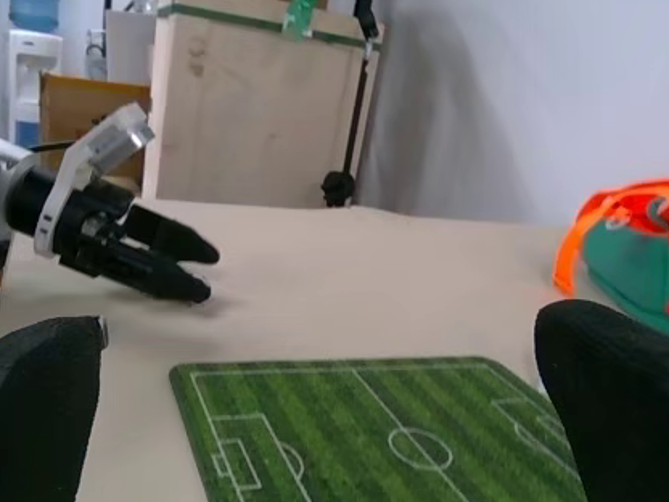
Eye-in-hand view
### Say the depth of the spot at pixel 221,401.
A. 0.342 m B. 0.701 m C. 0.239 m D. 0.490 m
A.

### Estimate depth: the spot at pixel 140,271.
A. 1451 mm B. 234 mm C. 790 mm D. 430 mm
D.

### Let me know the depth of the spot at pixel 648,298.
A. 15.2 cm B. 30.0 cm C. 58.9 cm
C.

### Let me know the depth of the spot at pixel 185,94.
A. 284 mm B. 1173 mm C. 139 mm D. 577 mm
B.

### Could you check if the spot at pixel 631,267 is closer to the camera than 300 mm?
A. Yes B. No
B.

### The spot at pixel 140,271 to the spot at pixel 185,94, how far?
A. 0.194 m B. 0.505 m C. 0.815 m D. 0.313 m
C.

